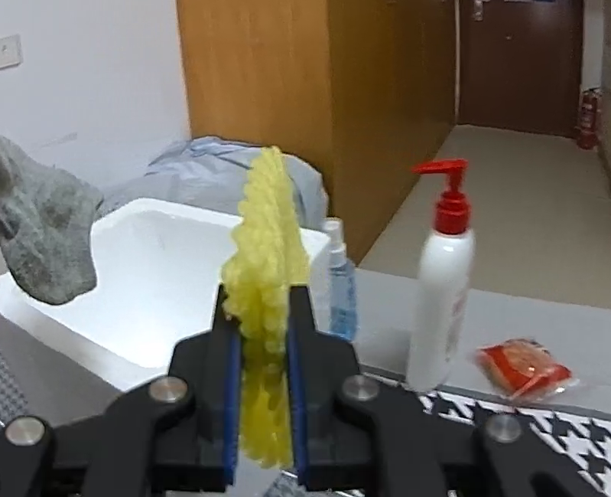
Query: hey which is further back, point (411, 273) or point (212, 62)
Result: point (411, 273)
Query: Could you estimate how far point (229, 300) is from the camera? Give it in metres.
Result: 0.10 m
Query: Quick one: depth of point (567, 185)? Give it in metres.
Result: 2.50 m
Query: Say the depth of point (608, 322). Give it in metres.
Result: 0.43 m
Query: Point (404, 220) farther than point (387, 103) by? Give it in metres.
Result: 0.37 m
